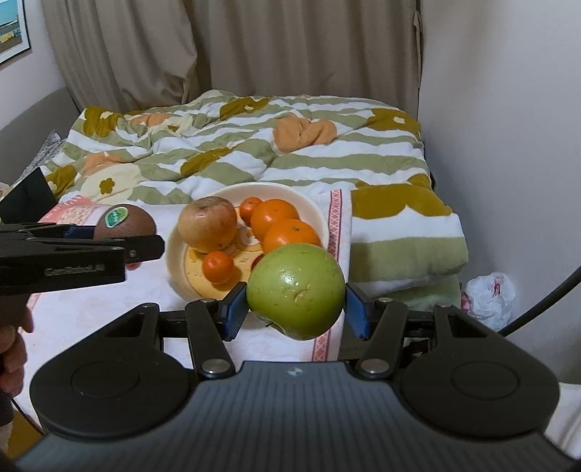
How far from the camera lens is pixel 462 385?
43mm

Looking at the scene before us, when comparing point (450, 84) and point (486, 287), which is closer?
point (486, 287)

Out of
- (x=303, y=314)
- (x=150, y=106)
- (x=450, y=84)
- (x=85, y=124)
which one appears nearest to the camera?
(x=303, y=314)

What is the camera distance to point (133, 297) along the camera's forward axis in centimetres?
29.1

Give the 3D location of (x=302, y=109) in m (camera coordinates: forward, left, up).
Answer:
(1.056, -0.030, 0.472)

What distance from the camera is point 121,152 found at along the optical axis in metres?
0.922

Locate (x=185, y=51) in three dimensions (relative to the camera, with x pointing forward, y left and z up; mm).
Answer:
(1062, 536, 845)

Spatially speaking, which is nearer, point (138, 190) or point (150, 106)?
point (138, 190)

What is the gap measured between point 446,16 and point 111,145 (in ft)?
4.671

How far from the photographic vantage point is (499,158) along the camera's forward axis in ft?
1.776

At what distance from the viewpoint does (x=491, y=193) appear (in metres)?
0.594

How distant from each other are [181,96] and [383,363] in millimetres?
1593

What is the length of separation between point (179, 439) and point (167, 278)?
0.313 m

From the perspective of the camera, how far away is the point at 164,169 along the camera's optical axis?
2.671 ft

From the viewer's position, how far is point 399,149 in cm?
77.3

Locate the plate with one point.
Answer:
(323, 214)

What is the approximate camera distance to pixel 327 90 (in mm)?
1289
